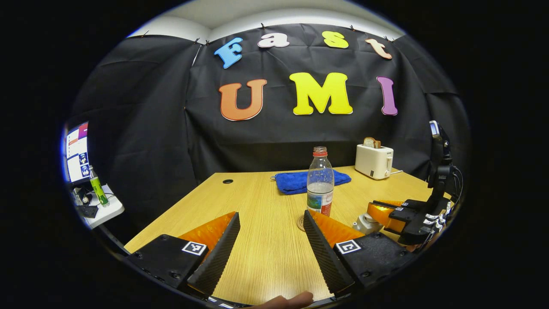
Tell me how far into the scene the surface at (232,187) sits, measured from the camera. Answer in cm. 55.9 centimetres
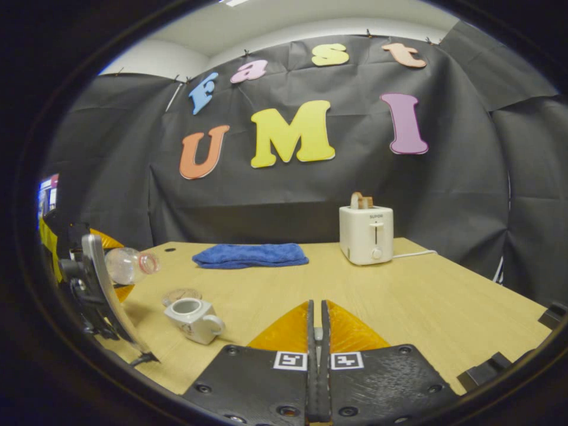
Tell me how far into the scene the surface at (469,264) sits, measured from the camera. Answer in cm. 44.2 centimetres
